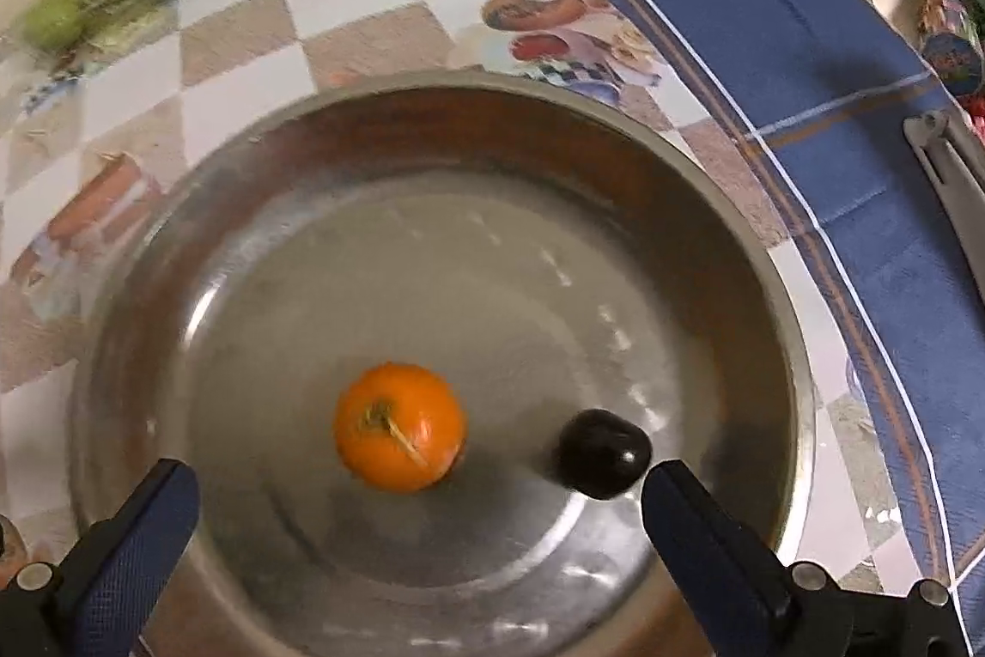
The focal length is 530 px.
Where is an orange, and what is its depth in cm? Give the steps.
Location: (398, 422)
Opposite edges: (354, 473), (445, 382)
Apparent size = √((445 − 354)² + (473 − 382)²) = 129 px
Real size ≈ 3.6 cm
Depth = focal length × real size ÷ apparent size = 530 × 3.6 ÷ 129 = 14.8 cm
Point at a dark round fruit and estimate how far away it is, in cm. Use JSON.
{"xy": [602, 453], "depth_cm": 13.4}
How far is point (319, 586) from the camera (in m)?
0.155
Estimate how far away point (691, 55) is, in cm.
20.1
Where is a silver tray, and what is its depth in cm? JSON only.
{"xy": [488, 636], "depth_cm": 14.3}
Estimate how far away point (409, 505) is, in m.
0.161
